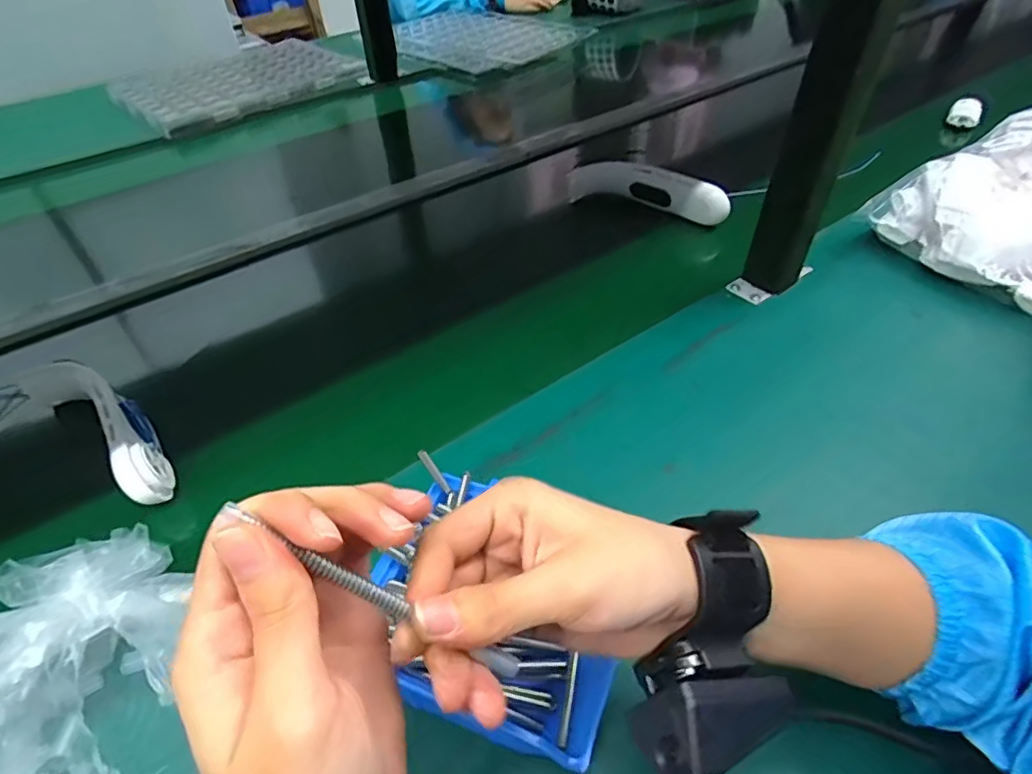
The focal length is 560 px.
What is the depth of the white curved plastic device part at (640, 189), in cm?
72.7
